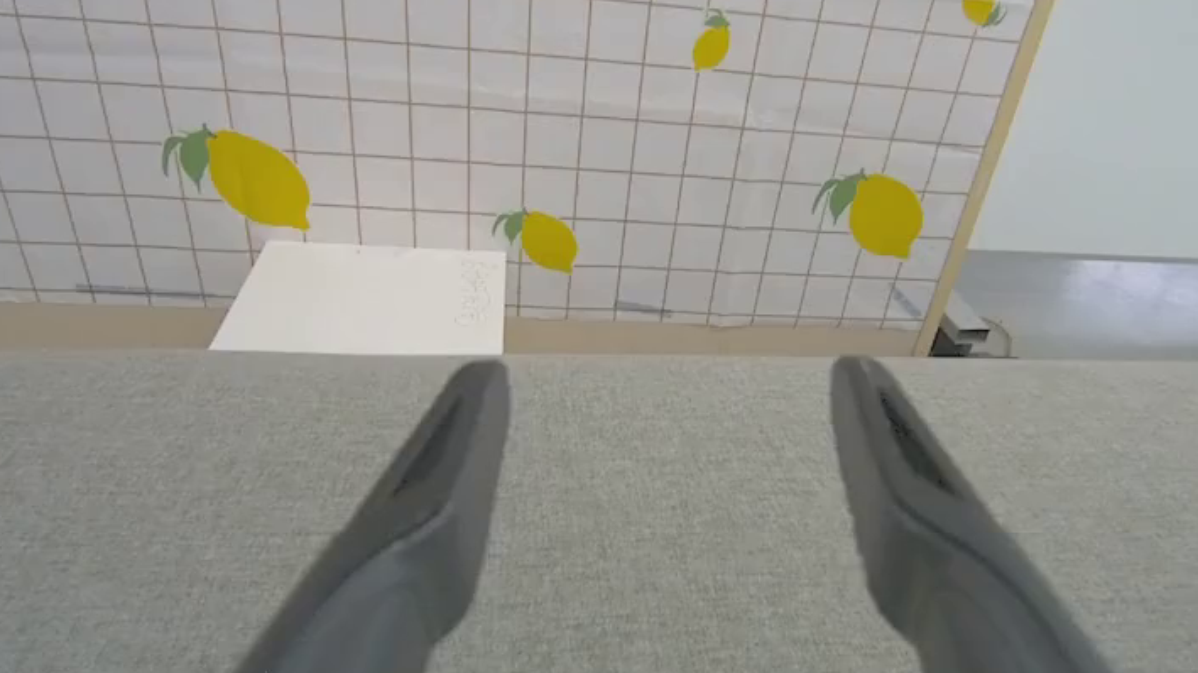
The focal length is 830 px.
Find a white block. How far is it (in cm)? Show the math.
Location: (362, 296)
Edge pixels: (237, 295), (505, 303)
Size in the image = sqrt((505 - 237)^2 + (303 - 295)^2) = 268 px
Physical size ≈ 22.9 cm
Depth = focal length * physical size / size in the image = 830 * 22.9 / 268 = 70.9 cm
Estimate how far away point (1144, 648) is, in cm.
21.2
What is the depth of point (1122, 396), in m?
0.327
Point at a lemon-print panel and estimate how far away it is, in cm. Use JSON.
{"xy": [316, 2], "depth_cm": 66.7}
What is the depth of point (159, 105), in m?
0.696
